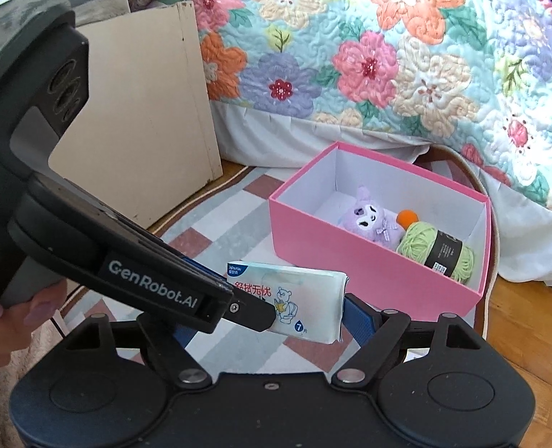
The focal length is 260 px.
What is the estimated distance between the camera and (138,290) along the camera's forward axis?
7.2 centimetres

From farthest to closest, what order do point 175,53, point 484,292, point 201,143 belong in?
point 201,143, point 175,53, point 484,292

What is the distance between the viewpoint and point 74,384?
0.133 ft

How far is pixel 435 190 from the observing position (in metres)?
0.384

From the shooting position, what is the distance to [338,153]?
1.536 feet

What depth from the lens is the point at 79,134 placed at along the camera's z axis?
0.306m

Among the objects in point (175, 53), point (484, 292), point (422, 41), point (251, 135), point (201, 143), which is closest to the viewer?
point (422, 41)

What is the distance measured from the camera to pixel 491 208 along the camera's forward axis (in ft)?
1.091

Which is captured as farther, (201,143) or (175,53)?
(201,143)

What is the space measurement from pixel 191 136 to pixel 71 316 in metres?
0.401

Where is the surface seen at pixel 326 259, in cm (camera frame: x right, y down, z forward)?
(6.6, 4.5, 34.1)

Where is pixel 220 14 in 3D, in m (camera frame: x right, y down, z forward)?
(-0.107, -0.423, 0.409)

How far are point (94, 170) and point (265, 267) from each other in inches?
14.28

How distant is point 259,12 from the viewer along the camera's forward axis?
42.1 cm

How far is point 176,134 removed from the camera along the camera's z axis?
18.07 inches

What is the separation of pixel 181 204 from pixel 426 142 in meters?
0.502

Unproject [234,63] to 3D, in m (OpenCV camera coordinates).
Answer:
(-0.082, -0.329, 0.472)

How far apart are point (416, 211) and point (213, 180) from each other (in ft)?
1.393

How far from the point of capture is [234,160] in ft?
2.053

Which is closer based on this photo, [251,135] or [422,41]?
[422,41]

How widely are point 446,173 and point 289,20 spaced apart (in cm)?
43.3

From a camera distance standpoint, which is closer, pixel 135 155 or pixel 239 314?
pixel 239 314

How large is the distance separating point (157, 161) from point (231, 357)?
35.6cm
